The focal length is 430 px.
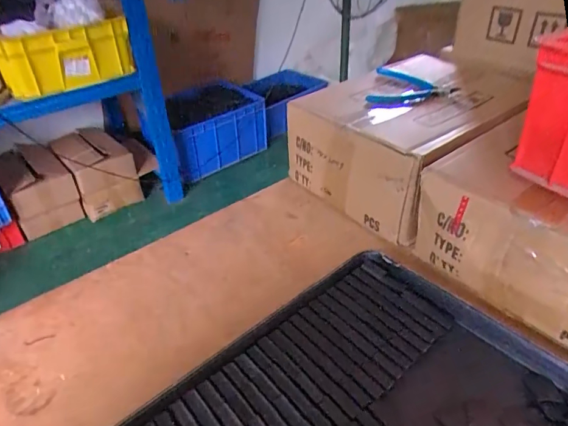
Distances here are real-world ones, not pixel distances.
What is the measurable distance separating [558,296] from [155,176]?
183.7 centimetres

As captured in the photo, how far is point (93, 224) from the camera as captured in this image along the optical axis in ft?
6.437

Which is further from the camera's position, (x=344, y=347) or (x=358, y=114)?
(x=358, y=114)

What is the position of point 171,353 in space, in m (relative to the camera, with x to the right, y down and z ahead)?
(-0.123, 0.154, 0.468)

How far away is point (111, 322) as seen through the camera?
0.499 meters

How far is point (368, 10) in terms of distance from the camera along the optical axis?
1672 mm

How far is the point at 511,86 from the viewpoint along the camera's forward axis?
662mm

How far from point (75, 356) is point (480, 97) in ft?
2.122

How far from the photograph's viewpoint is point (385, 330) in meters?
0.466

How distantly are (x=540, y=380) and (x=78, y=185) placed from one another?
1895 mm

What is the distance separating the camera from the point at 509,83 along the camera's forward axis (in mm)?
672

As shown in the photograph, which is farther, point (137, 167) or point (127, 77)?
point (137, 167)

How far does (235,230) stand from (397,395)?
32.2 centimetres

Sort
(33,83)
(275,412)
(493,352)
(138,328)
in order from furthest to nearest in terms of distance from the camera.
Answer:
(33,83) → (138,328) → (493,352) → (275,412)

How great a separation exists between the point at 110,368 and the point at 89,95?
4.486ft

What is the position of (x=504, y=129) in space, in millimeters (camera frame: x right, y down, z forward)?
(289, -110, 559)

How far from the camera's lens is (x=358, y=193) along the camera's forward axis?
602 mm

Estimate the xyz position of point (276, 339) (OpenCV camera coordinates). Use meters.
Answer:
(-0.008, 0.133, 0.450)

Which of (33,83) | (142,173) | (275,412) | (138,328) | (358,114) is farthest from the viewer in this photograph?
(142,173)

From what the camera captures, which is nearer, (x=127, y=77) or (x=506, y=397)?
(x=506, y=397)

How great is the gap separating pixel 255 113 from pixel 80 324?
1563mm

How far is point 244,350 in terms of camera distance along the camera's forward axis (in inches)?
17.33

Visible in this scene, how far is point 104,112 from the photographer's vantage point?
2.068 m
